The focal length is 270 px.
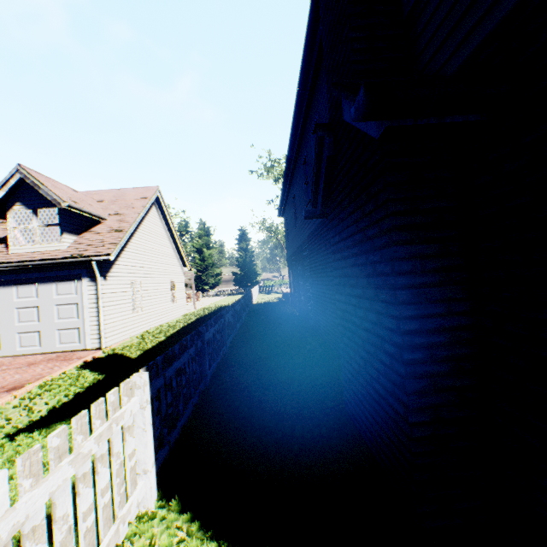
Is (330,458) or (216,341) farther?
(216,341)

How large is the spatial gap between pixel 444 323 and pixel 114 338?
462 inches

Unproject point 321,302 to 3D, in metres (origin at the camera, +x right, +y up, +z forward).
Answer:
(1.48, -0.88, 8.37)

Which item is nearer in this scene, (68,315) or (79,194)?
(68,315)

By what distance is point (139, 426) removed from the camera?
266 cm

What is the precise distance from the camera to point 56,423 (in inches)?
176

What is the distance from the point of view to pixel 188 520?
2482 millimetres

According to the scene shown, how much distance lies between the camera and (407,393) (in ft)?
6.95

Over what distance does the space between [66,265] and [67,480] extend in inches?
433

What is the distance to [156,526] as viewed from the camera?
2514mm

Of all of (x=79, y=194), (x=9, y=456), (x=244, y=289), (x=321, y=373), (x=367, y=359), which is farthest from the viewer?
(x=244, y=289)

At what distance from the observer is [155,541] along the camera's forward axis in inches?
91.4

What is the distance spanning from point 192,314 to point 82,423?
17500 millimetres

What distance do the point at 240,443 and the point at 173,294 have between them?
18.3 metres

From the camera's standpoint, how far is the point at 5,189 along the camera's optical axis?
10062 mm

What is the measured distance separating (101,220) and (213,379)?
1043cm

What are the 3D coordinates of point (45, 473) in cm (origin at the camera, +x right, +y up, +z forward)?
(-278, -244, 334)

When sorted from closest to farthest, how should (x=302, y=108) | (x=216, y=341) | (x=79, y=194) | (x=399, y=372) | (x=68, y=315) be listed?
(x=399, y=372) → (x=216, y=341) → (x=302, y=108) → (x=68, y=315) → (x=79, y=194)

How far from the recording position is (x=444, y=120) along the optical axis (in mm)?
1894

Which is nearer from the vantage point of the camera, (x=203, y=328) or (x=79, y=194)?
(x=203, y=328)

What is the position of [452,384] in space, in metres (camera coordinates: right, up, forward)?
(1.39, -0.86, 2.13)

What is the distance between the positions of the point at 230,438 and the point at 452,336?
2.99 meters

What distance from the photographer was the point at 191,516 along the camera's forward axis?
249cm
